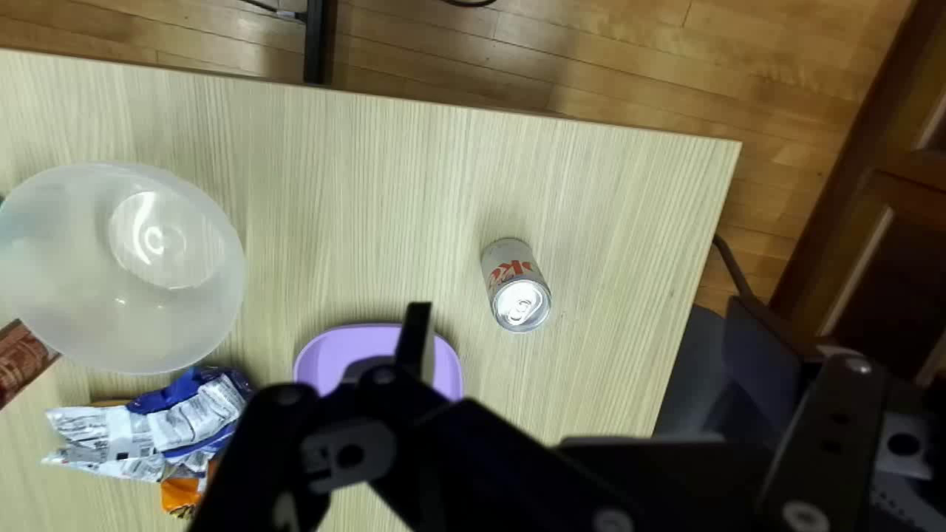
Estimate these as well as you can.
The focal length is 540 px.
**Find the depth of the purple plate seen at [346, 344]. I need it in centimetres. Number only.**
60.6

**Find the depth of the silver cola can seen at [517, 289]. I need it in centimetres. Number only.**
47.8

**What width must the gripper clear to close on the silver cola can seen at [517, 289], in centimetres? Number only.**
5.2

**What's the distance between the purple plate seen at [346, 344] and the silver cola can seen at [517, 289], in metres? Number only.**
0.233

